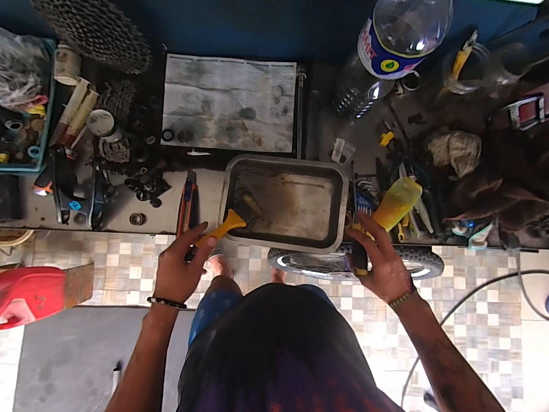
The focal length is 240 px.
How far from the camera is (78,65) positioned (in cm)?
53.9

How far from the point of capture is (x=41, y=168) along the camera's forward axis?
0.520 meters

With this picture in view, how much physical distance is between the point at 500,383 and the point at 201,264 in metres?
2.005

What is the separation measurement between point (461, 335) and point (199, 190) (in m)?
1.782

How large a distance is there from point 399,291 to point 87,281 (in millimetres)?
1605

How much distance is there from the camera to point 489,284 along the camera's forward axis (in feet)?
4.867

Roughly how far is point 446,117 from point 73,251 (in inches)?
73.09

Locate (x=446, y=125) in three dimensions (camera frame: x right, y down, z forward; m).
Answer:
(0.384, -0.179, 0.544)

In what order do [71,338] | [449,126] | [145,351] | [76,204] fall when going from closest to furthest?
[145,351], [76,204], [449,126], [71,338]

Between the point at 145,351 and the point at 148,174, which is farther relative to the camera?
the point at 148,174

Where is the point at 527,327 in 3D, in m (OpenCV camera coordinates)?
(1.533, 0.735, 1.480)

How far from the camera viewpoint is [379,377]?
4.914ft

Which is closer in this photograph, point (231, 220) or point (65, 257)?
point (231, 220)

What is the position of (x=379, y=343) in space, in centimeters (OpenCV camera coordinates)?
(61.3, 80.2, 142.7)

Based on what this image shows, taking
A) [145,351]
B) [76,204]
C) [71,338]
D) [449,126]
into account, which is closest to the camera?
[145,351]

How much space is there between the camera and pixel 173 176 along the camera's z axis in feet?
1.837

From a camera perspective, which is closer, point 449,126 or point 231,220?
point 231,220

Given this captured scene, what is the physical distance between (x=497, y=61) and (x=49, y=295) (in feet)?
5.561

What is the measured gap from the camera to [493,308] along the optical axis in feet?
4.868

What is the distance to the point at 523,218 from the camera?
484 millimetres

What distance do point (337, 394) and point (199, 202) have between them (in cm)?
44.1

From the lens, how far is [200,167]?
0.557m

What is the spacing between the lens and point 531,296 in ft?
4.965
